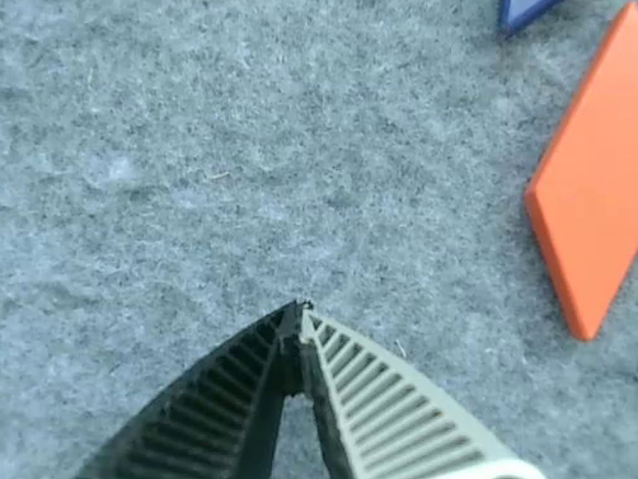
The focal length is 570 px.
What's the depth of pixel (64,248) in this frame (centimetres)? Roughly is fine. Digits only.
14

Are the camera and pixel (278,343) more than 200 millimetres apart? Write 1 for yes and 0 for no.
0

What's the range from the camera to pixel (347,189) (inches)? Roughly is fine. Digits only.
5

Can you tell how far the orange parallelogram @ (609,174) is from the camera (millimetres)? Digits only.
121

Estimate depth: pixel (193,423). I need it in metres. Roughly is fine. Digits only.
0.09

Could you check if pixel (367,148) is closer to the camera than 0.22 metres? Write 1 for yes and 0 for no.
1

